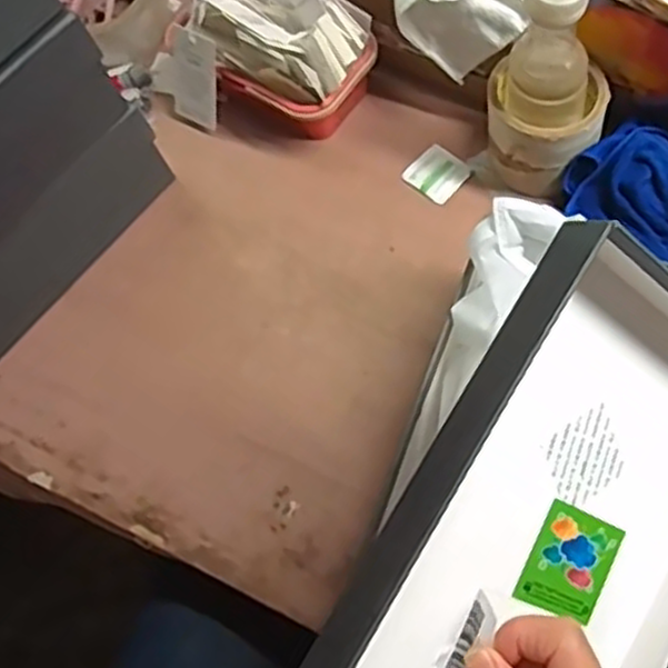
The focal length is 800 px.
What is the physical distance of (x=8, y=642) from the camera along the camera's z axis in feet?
4.078

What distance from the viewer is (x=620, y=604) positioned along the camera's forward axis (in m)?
0.395

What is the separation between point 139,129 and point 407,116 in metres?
0.212

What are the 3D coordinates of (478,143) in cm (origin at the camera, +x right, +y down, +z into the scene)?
(12.0, -15.9, 64.4)

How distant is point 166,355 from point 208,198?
140mm

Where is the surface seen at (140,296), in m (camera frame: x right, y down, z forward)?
(-0.146, -0.032, 0.656)

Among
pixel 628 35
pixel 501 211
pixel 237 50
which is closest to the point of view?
pixel 501 211

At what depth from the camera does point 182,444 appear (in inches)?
23.27

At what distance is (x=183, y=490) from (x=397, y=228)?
0.245 m

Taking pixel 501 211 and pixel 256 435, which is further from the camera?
pixel 256 435

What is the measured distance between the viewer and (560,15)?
47.1 centimetres

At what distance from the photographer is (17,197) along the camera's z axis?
56.1 cm

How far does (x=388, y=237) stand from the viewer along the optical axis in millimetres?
628

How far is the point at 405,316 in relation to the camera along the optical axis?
0.597 metres

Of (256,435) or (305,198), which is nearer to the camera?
(256,435)

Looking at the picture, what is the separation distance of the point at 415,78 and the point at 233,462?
1.124ft

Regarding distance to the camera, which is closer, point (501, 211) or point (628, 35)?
point (501, 211)

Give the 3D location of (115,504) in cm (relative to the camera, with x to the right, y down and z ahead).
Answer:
(-14.3, 11.2, 58.6)

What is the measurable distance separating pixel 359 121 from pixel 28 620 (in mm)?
920

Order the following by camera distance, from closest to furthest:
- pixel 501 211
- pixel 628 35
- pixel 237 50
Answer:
pixel 501 211, pixel 628 35, pixel 237 50

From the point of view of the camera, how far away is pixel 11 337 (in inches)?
25.39

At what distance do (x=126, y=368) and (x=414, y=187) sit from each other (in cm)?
25.7

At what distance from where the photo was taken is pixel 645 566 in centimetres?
39.5
